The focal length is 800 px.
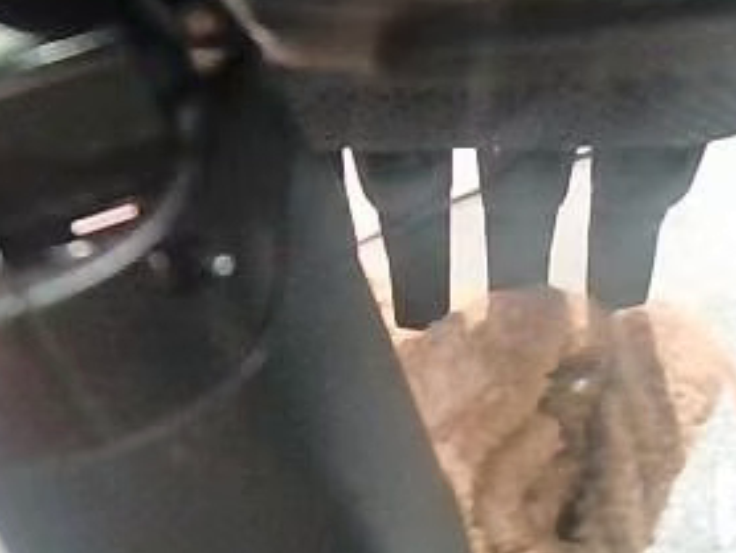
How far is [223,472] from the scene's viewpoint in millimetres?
59

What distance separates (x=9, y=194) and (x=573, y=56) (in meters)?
0.041

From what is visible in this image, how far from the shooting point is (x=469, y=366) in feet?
0.500

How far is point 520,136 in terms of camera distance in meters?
0.074

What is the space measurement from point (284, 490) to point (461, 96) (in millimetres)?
35

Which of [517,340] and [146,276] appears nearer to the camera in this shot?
[146,276]

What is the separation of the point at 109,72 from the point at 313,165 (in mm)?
16

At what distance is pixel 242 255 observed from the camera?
56 millimetres

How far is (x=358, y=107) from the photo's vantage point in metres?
0.068

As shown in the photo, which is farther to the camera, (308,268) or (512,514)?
(512,514)

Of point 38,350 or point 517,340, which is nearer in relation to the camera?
point 38,350

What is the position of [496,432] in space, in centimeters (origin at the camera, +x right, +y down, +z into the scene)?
(2.4, 2.9, 14.4)

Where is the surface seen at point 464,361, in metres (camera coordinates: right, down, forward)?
(0.019, 0.017, 0.153)

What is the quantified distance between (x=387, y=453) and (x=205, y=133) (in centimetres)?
3.0

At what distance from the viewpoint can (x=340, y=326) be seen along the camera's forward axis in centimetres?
6.4

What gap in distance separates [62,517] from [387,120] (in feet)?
0.134

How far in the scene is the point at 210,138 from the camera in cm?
5.7

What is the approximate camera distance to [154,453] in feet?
0.188

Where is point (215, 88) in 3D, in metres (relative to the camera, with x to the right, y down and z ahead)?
(-0.010, -0.013, 0.058)

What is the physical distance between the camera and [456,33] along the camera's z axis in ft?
0.189

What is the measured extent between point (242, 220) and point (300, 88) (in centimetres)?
1.4
